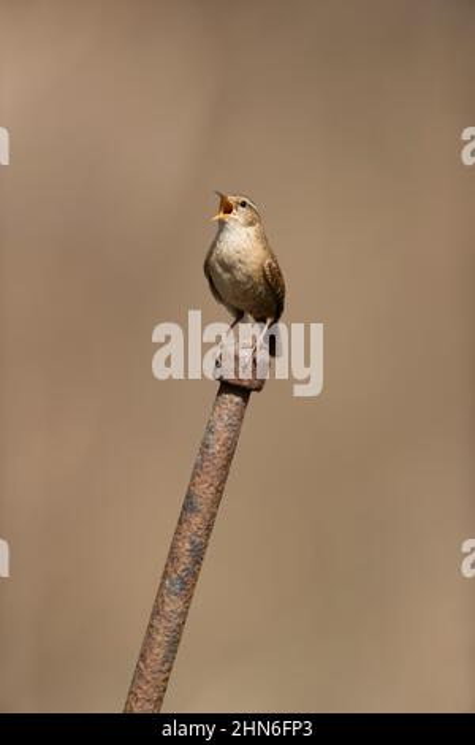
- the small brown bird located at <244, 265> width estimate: 42 mm
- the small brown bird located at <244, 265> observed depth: 762 mm
